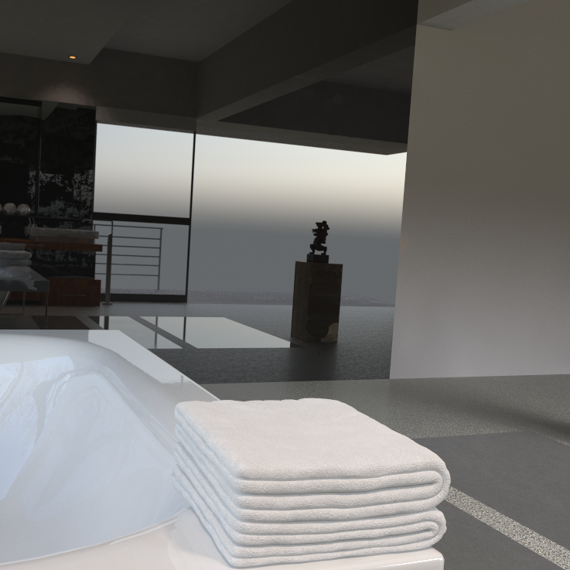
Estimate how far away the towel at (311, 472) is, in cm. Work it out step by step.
Opposite edges: (175, 486), (450, 477)
Actual span ≈ 40.4 cm
Span in pixels = sqrt((450 - 175)^2 + (486 - 477)^2) = 275 px
Focal length ≈ 690 px
Depth = focal length * actual span / span in pixels = 690 * 40.4 / 275 = 101.4 cm
